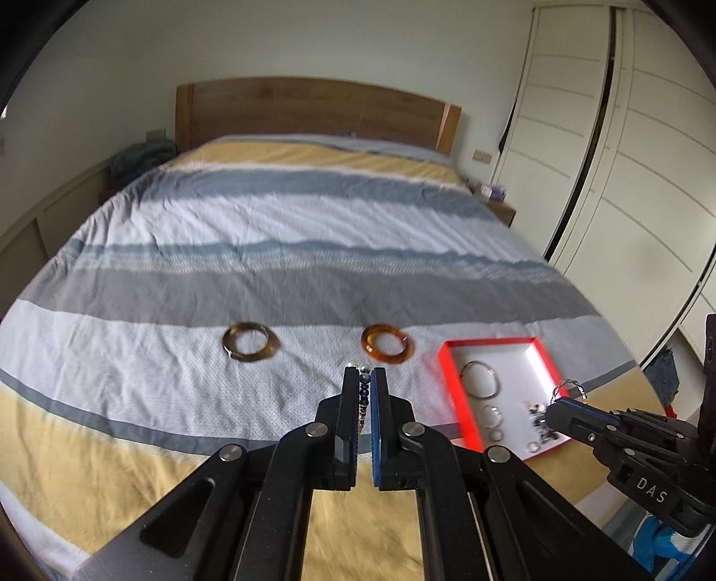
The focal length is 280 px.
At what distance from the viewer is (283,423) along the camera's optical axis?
11.66 inches

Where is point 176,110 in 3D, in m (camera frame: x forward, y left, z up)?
(1.092, 1.172, 1.214)

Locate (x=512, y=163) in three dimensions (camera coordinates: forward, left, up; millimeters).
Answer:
(1680, -1126, 1069)

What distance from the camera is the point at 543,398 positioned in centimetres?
38.2

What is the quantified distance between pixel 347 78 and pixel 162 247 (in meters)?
1.520

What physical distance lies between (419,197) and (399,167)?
1.198 feet

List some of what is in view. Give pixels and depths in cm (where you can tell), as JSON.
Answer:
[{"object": "dark brown bangle", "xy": [246, 342]}, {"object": "striped bedspread", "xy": [291, 250], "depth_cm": 57.6}, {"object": "amber bangle", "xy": [385, 342]}, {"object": "wooden headboard", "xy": [313, 111], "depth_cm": 136.5}]

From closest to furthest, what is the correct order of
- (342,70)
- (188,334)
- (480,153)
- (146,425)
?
(146,425), (188,334), (342,70), (480,153)

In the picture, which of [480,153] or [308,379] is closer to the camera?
[308,379]

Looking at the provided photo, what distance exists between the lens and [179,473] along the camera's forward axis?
0.696ft

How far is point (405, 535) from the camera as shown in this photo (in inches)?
8.39

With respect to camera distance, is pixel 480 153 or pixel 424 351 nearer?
pixel 424 351

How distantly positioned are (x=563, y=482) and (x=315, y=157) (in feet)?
4.720

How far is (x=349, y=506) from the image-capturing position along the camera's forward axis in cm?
23.3

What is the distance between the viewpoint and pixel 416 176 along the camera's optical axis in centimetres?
128.0

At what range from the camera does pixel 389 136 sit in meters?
1.547

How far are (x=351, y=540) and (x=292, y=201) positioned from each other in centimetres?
83.7

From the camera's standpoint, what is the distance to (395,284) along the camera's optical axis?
55.1 centimetres
